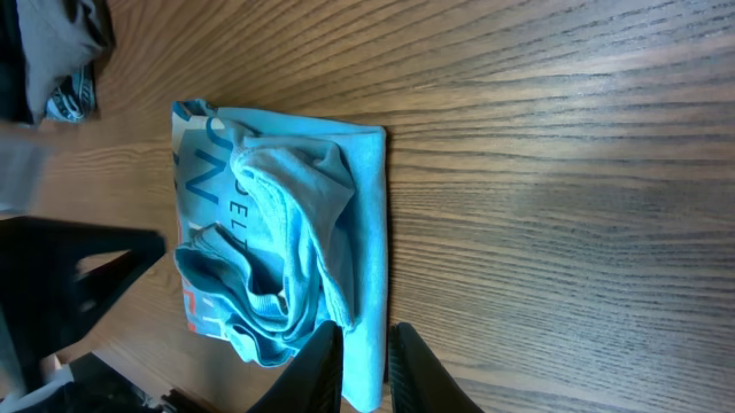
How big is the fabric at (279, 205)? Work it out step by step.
Real span ≈ 19.1 cm
Endpoints: (279, 114), (279, 364)
Span in the image = 364 − 114 = 250 px
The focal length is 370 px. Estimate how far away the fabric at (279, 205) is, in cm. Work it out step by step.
Depth = focal length × real span ÷ span in the image = 370 × 19.1 ÷ 250 = 28.3 cm
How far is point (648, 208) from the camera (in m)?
0.155
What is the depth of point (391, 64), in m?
0.207
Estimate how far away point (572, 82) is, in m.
0.159
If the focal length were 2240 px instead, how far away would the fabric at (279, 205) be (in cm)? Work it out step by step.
Depth = focal length × real span ÷ span in the image = 2240 × 19.1 ÷ 250 = 171.1 cm
